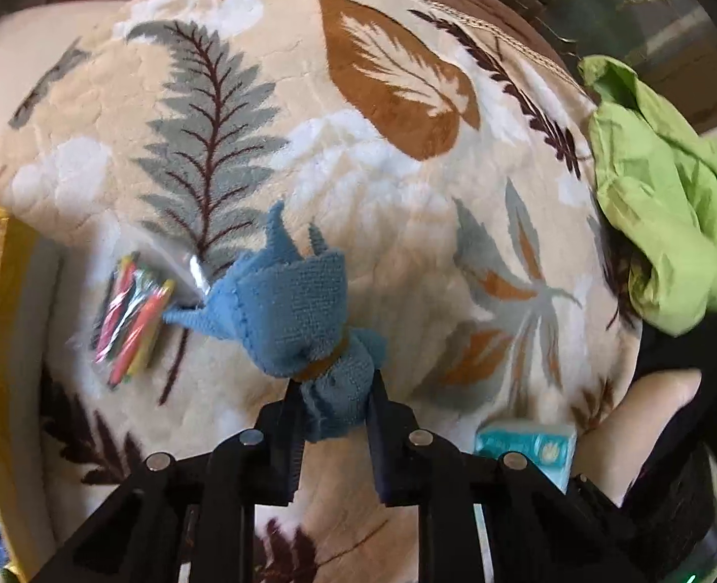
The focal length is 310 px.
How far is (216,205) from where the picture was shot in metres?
0.122

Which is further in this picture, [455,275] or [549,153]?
[549,153]

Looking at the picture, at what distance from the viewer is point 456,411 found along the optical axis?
5.90 inches

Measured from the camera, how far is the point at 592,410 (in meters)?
0.202

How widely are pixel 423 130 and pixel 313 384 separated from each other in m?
0.146

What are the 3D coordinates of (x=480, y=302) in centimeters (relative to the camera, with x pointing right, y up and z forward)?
(6.7, -0.6, 16.3)

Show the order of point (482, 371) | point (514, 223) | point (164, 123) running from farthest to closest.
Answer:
1. point (514, 223)
2. point (482, 371)
3. point (164, 123)

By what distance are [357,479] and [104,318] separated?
130 mm

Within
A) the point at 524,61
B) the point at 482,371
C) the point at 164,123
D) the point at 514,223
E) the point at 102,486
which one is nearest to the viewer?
the point at 102,486

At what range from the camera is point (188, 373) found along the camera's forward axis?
0.111 m

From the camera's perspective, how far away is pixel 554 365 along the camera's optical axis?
0.187 metres

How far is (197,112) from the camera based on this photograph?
0.123 meters

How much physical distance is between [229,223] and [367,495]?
0.141 m

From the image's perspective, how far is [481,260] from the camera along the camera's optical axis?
0.168 m

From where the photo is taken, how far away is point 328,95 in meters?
0.145

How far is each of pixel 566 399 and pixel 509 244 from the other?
5.02 inches

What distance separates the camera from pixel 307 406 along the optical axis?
99mm

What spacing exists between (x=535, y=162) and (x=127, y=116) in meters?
0.284

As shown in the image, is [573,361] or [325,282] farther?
[573,361]

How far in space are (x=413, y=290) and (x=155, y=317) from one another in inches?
4.41

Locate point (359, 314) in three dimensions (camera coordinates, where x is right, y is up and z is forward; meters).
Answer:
(0.000, -0.010, 0.136)

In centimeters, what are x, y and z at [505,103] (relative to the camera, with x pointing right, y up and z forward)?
(12.9, 16.0, 21.1)

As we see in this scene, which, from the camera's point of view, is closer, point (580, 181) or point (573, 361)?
point (573, 361)
